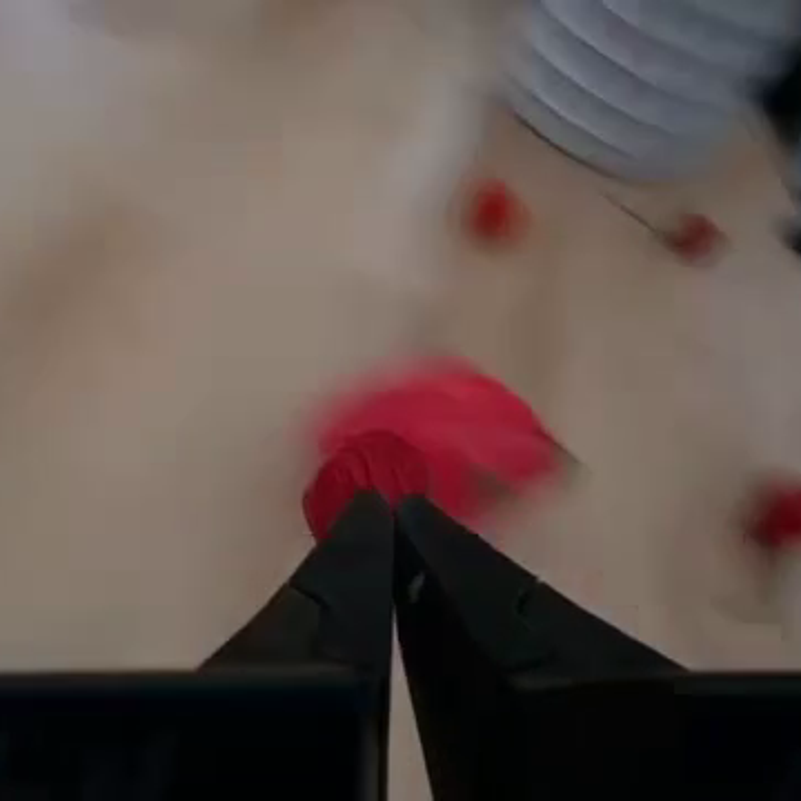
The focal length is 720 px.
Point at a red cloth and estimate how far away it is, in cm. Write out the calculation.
Location: (434, 434)
Edge pixels: (321, 454), (543, 431)
Size in pixels = √((543 − 321)² + (454 − 431)²) = 223 px
Real size ≈ 6.3 cm
Distance = focal length × real size / size in pixels = 720 × 6.3 / 223 = 20.3 cm
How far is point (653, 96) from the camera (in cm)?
35.9
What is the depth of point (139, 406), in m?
0.22
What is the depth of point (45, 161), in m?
0.28
